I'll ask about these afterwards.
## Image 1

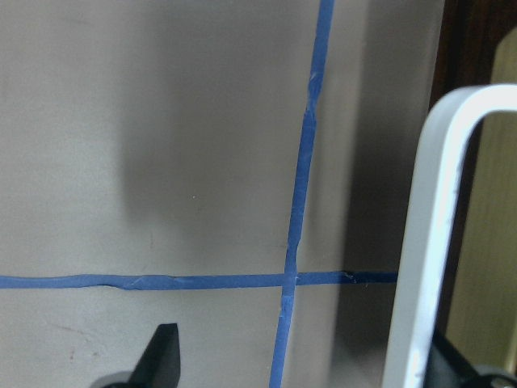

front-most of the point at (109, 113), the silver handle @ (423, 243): the silver handle @ (423, 243)
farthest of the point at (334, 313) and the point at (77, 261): the point at (334, 313)
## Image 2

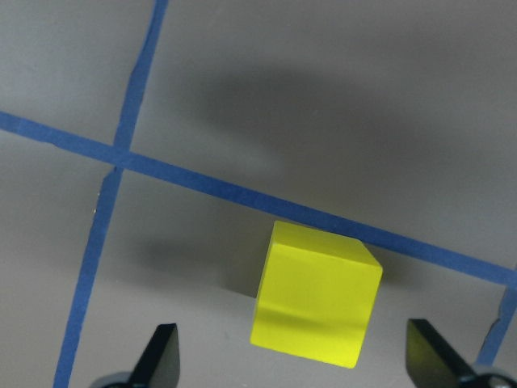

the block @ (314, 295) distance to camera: 6.0 in
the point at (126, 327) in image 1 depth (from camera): 10.3 in
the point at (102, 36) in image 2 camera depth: 7.8 in
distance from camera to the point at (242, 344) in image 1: 11.3 in
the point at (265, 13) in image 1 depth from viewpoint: 9.5 in
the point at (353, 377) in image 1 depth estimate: 12.7 in
